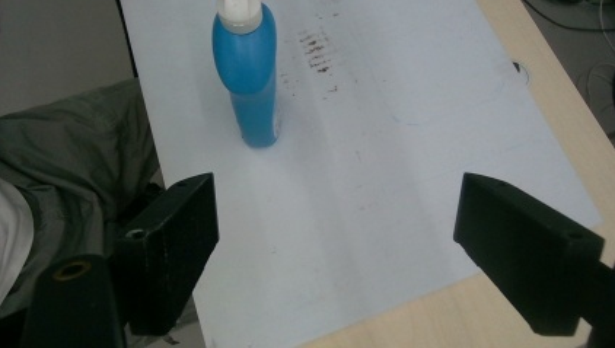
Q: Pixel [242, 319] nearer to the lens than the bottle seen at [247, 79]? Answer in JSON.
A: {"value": false}
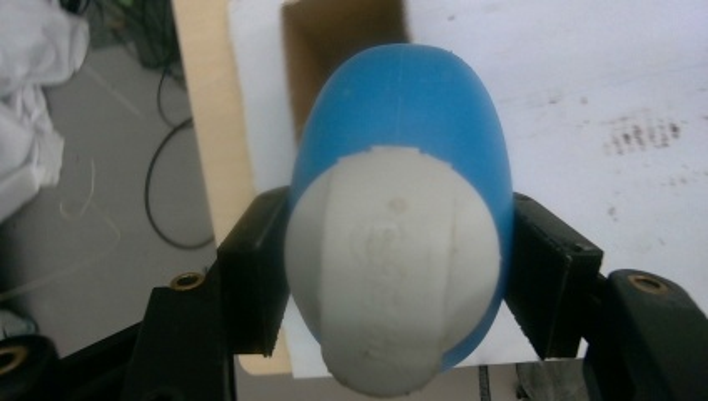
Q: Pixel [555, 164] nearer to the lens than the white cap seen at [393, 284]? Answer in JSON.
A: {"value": false}
